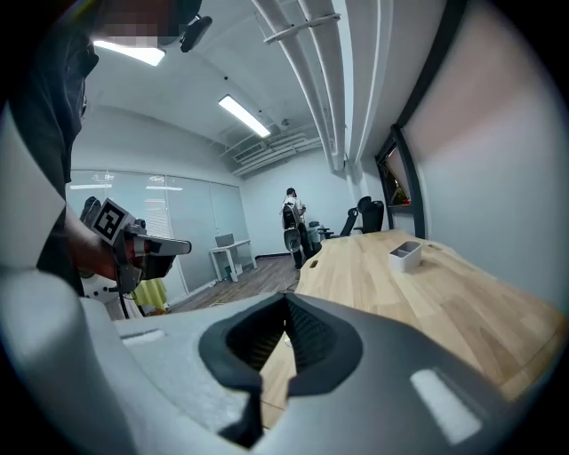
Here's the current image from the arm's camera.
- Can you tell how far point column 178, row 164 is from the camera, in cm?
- 227.0 cm.
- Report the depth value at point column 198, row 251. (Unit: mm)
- About 2572 mm from the camera.
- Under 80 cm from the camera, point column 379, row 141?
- no
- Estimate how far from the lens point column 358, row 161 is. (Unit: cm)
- Roughly 216.1 cm.
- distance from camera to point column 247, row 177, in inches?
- 163.0 in or so.
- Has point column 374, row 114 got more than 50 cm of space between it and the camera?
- yes
